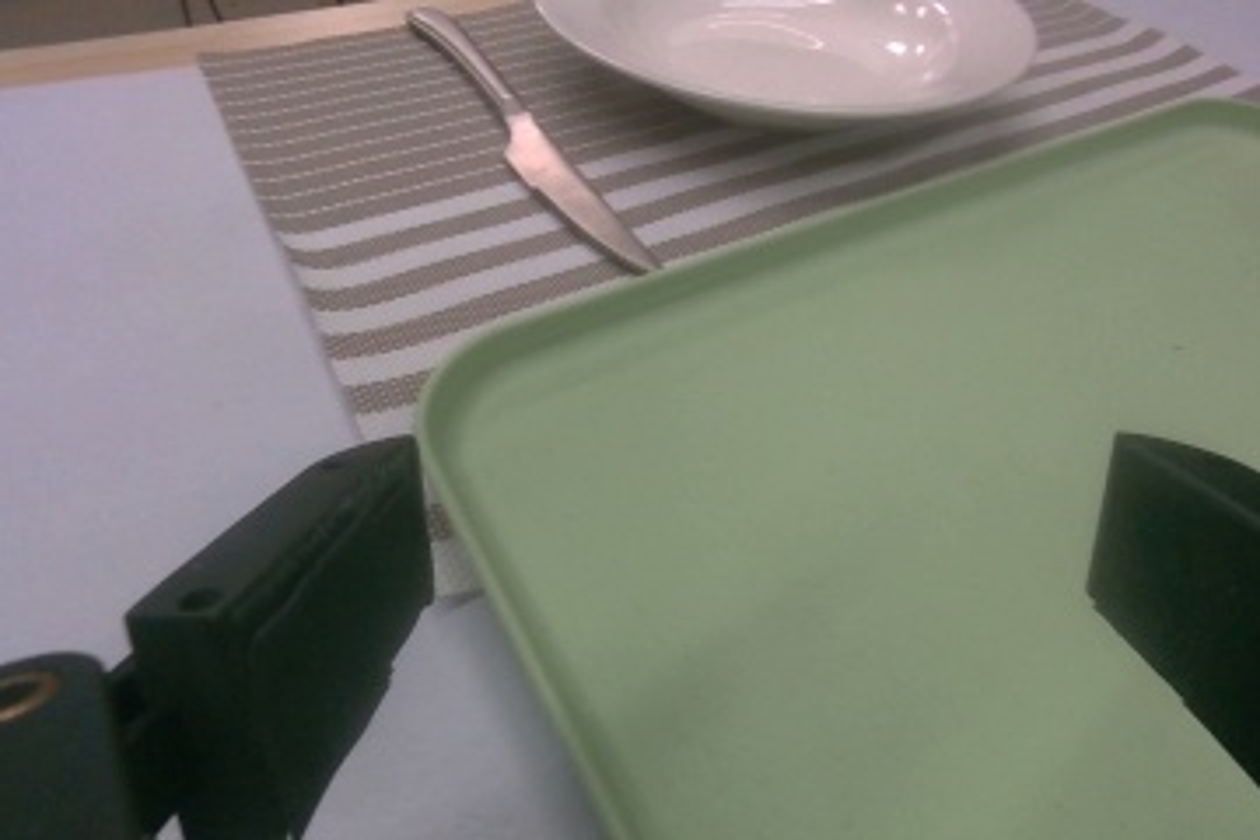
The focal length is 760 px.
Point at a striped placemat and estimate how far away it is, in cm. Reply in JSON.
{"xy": [432, 250], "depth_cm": 24.3}
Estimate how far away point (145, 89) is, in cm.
29.8
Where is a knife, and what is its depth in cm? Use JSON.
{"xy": [533, 155], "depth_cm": 28.5}
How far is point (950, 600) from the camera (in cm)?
16.9
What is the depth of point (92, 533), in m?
0.17
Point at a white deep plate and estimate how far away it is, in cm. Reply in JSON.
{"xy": [775, 61], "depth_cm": 34.8}
